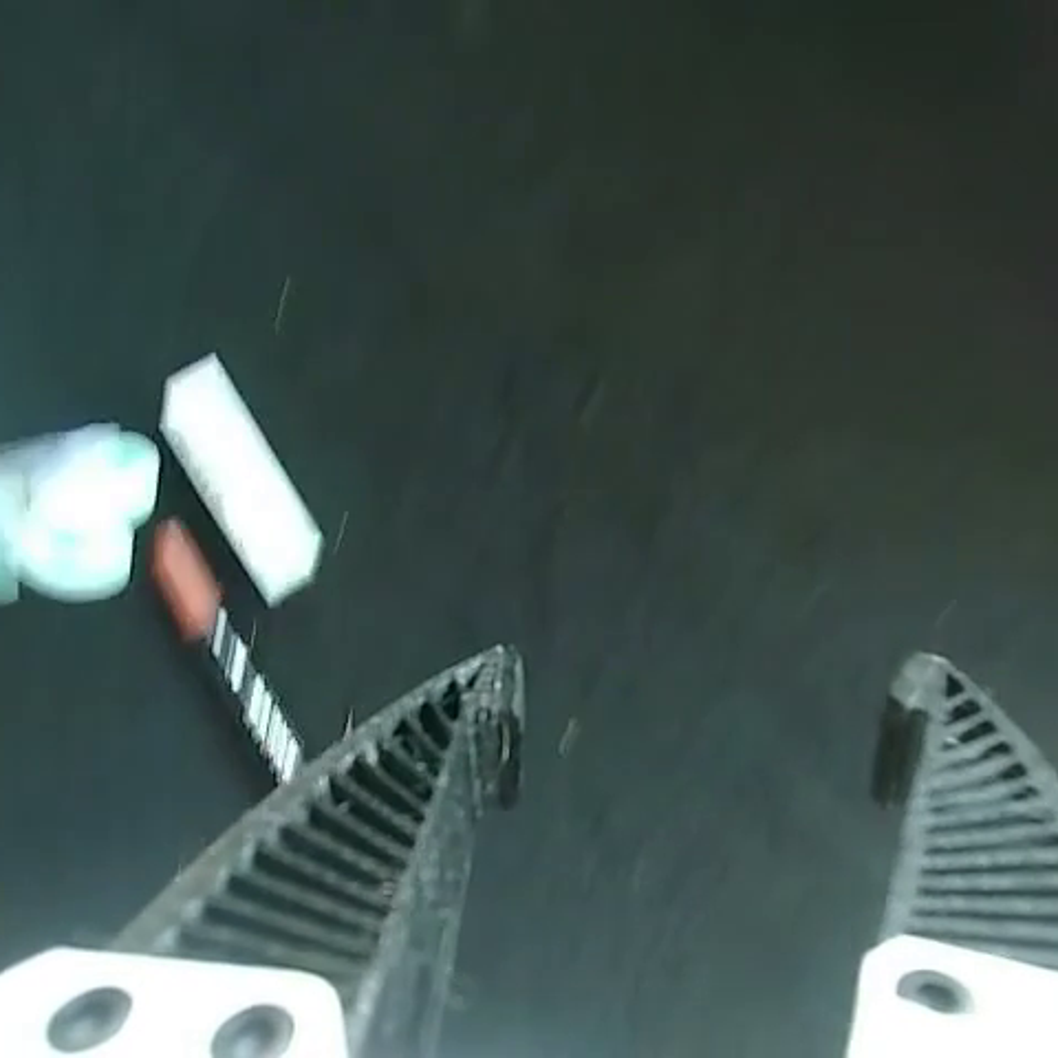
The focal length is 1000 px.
Give the true size of the eraser along its longest axis. Round it.
Answer: 8 centimeters.
